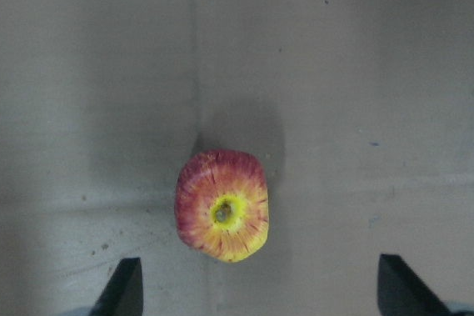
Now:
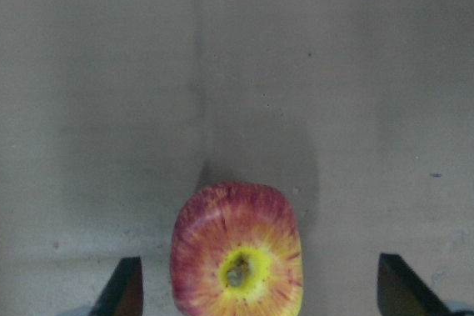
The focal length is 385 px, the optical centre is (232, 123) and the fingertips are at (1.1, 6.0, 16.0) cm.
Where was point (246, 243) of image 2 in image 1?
[229, 192]
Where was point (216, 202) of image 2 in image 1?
[207, 163]
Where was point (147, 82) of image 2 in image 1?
[153, 71]
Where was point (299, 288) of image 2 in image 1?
[265, 223]
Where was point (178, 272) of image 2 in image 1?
[181, 212]
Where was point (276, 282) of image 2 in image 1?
[249, 218]
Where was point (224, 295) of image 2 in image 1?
[213, 227]
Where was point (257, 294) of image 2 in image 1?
[236, 227]
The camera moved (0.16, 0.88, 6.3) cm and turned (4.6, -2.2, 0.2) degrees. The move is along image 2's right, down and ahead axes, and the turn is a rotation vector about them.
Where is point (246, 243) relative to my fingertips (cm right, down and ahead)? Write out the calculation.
In image 1: (229, 192)
Lens distortion: small
Without the rotation = (229, 192) rotated by (-4.6, 2.2, -0.2) degrees = (244, 224)
Disparity in y = 224 - 243 = -19 px
Pixels from centre = 224 - 123 = 101 px
Depth = (focal length * move down - pixels from centre * move ahead) / disparity = (385 * 0.88 - 101 * 6.3) / (-19) = (338.8 - 636.3) / (-19) = -297.5 / (-19) = 15.7 cm
Right of the camera = (x - centre x) * depth / focal length = (246 - 232) * 15.7 / 385 = 0.6 cm
Down from the camera = (y - centre y) * depth / focal length = (243 - 123) * 15.7 / 385 = 4.9 cm
Offset = (right, down, depth) - fingertips = (0.6, 4.9, 15.7) - (1.1, 6.0, 16.0) = (-0.5, -1.1, -0.3) cm
Between the fingers? maybe
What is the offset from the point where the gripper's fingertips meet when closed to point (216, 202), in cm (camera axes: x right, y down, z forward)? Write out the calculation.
In image 1: (207, 163)
Lens distortion: small
Without the rotation = (207, 163) rotated by (-4.6, 2.2, -0.2) degrees = (222, 195)
Disparity in y = 195 - 202 = -7 px, too small to triangulate
Depth by eye ~ 16.9 cm
Right of the camera = (x - centre x) * depth / focal length = (216 - 232) * 16.9 / 385 = -0.7 cm
Down from the camera = (y - centre y) * depth / focal length = (202 - 123) * 16.9 / 385 = 3.5 cm
Offset = (right, down, depth) - fingertips = (-0.7, 3.5, 16.9) - (1.1, 6.0, 16.0) = (-1.8, -2.5, 0.9) cm
Between the fingers? no
